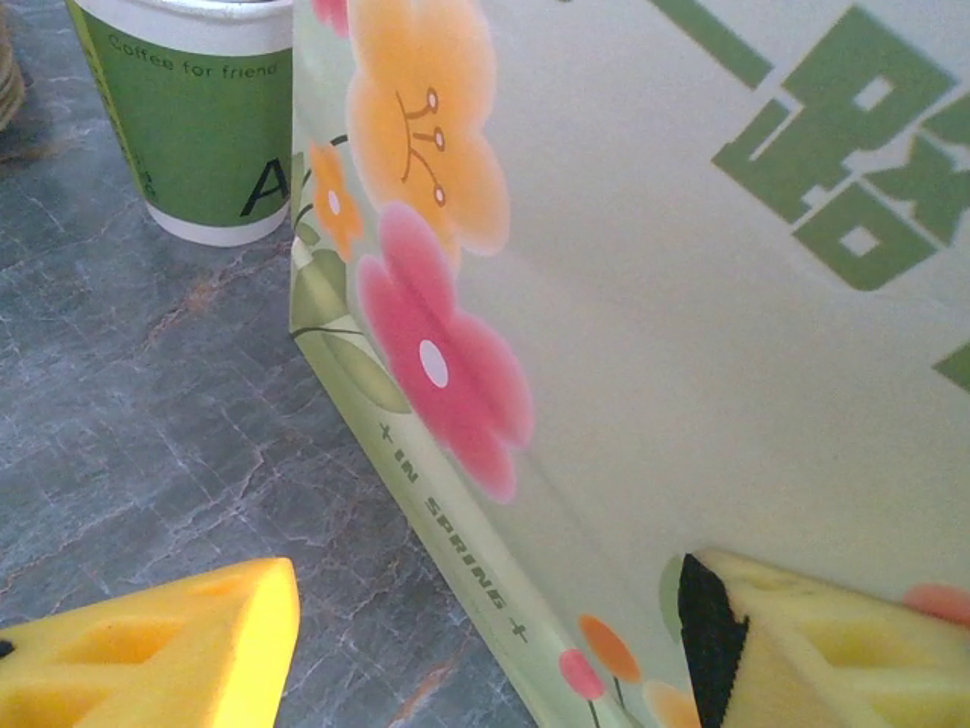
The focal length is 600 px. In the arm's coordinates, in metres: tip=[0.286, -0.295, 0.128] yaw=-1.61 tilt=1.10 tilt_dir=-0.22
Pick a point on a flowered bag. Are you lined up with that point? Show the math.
Flowered bag: pixel (631, 269)
Where the gripper would land if lowered straight down: (368, 682)
Offset right in the image: about 0.009 m
Offset up in the image: about 0.033 m
Image right, in the arm's axes = (cos(yaw), sin(yaw)) = (cos(-1.61), sin(-1.61)) = (-0.039, -0.999)
Image up, in the arm's axes = (-sin(yaw), cos(yaw)) = (0.999, -0.039)
Move = offset right * image right + offset up * image up = 0.009 * (-0.039, -0.999) + 0.033 * (0.999, -0.039) = (0.033, -0.010) m
New position = tip + move = (0.286, -0.295) + (0.033, -0.010) = (0.319, -0.305) m
Distance to move = sqrt(0.033^2 + (-0.010)^2) = 0.034 m
Lined up (within 0.02 m)? 0.034 >= 0.02, so no
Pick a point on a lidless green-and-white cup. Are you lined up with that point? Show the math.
Lidless green-and-white cup: pixel (193, 75)
Where the gripper would land if lowered straight down: (368, 682)
Offset right in the image: about -0.084 m
Offset up in the image: about 0.149 m
Image right, in the arm's axes = (cos(yaw), sin(yaw)) = (cos(-1.61), sin(-1.61)) = (-0.039, -0.999)
Image up, in the arm's axes = (-sin(yaw), cos(yaw)) = (0.999, -0.039)
Move = offset right * image right + offset up * image up = -0.084 * (-0.039, -0.999) + 0.149 * (0.999, -0.039) = (0.152, 0.078) m
New position = tip + move = (0.286, -0.295) + (0.152, 0.078) = (0.438, -0.217) m
Distance to move = sqrt(0.152^2 + 0.078^2) = 0.171 m
Lined up (within 0.02 m)? 0.171 >= 0.02, so no
